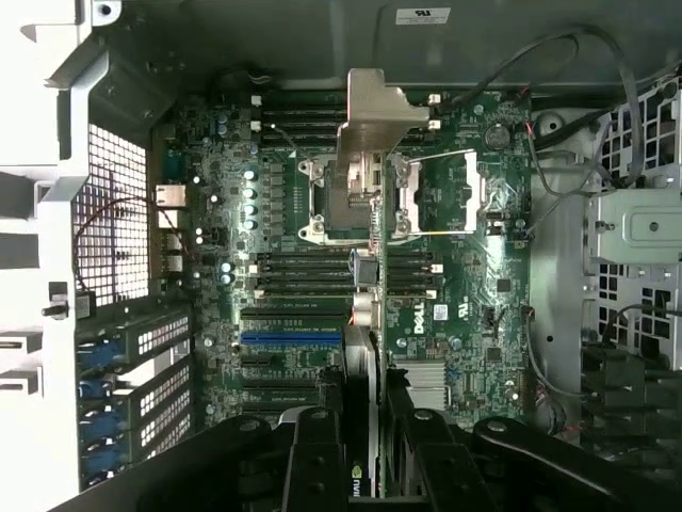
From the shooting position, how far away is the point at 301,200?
35.2 cm

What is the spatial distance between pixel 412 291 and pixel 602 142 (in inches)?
7.47

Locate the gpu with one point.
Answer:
(362, 319)

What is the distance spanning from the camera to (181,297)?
1.156 ft

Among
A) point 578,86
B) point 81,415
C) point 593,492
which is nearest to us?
point 593,492

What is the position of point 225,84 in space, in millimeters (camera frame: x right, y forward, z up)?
(-92, 336, 142)

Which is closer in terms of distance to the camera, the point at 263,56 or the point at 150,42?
the point at 150,42

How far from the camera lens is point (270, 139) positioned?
34.9cm

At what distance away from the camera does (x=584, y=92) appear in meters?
0.349

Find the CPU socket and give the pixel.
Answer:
(426, 191)

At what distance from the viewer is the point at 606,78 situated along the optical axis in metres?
0.325

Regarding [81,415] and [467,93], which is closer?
[81,415]

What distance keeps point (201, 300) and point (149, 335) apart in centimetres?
8.0

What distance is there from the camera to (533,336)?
0.362 meters

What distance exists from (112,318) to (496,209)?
0.975ft

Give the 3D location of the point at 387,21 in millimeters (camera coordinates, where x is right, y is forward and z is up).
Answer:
(28, 247, 142)

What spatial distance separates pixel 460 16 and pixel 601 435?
0.947ft

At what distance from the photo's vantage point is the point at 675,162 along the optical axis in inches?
10.97

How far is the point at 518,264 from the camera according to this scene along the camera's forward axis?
34.9cm
